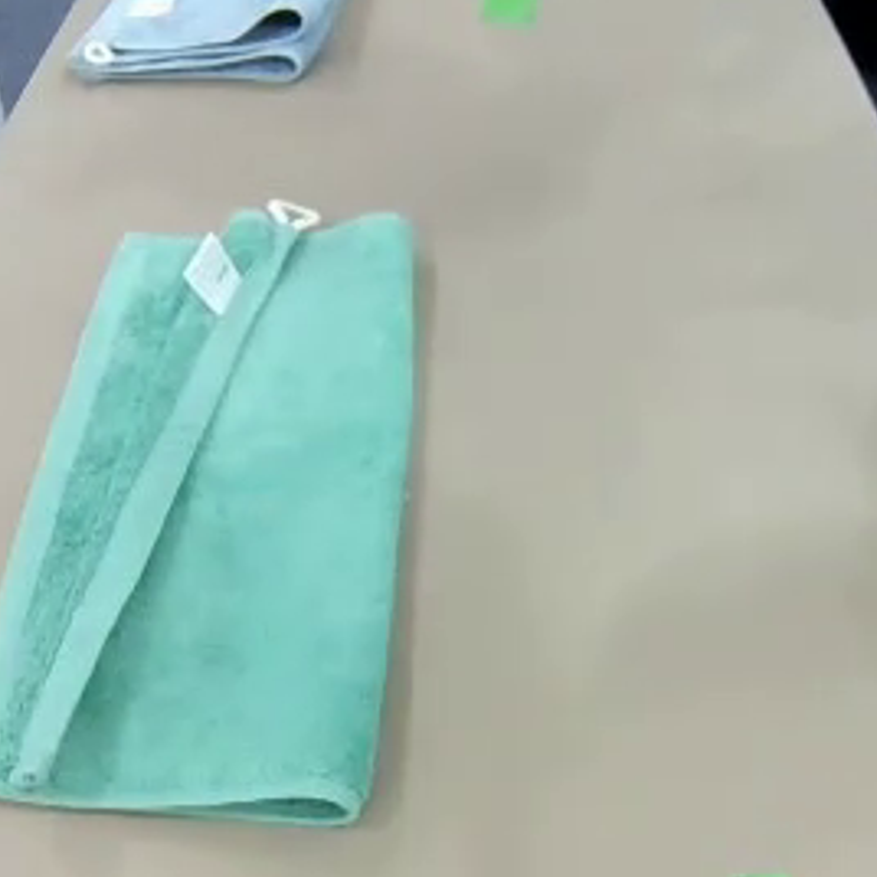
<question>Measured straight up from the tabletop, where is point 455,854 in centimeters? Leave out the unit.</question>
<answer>0.0</answer>
